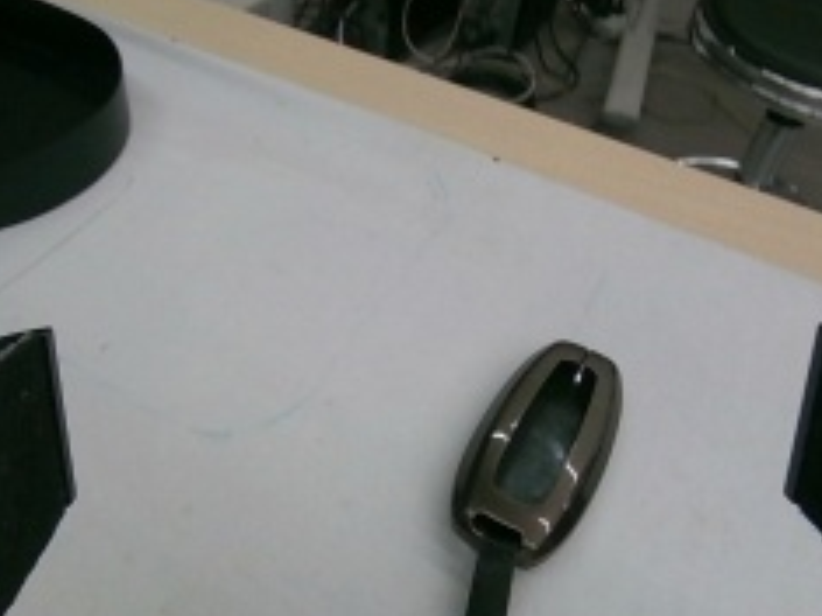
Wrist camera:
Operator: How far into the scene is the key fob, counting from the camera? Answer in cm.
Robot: 23.5cm
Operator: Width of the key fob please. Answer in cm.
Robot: 3.8cm
